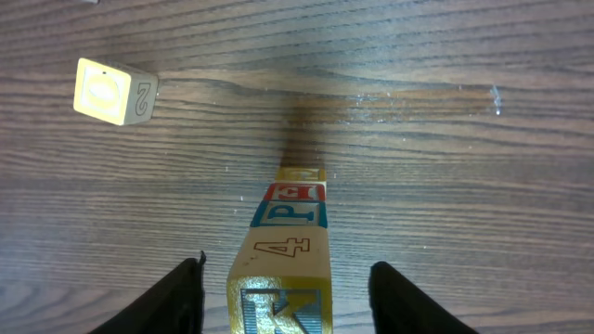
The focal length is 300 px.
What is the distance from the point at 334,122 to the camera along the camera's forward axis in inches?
7.45

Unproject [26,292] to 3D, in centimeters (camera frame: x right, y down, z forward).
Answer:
(-21.7, 10.3, 24.2)

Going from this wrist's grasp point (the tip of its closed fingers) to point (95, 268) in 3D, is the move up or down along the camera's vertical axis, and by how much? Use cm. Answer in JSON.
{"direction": "down", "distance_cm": 4.5}

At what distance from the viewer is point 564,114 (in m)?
0.178

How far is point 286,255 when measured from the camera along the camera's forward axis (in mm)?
94

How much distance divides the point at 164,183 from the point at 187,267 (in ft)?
0.459

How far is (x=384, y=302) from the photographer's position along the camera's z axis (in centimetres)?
8.2

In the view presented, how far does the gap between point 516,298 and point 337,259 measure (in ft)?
0.423

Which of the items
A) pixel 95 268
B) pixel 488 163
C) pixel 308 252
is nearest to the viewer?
pixel 308 252

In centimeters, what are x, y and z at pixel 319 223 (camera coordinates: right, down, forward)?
(1.0, 2.2, 11.5)

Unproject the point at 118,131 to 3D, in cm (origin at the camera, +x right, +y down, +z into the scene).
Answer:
(-11.9, -2.3, 20.2)

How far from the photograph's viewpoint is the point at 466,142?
18.6 cm

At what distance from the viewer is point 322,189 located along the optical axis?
0.157 metres

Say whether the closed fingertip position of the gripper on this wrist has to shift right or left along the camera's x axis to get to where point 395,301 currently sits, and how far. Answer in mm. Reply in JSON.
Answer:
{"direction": "right", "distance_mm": 26}

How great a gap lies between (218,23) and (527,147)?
20.4 cm

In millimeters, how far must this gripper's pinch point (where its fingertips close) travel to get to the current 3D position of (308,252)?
9

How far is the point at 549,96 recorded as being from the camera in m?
0.176

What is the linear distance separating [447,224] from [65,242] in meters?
0.279

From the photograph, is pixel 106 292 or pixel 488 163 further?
pixel 106 292

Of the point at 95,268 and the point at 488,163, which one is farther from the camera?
the point at 95,268

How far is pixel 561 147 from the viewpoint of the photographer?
182 mm

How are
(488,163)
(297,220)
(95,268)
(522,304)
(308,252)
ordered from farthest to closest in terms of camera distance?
1. (95,268)
2. (522,304)
3. (488,163)
4. (297,220)
5. (308,252)

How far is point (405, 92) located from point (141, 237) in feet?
0.683

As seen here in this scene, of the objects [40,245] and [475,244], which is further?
[40,245]

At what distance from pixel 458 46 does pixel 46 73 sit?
25.9cm

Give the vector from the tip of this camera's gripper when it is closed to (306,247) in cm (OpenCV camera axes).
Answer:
(0.4, -0.8, 0.4)

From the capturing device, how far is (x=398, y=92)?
18.2 cm
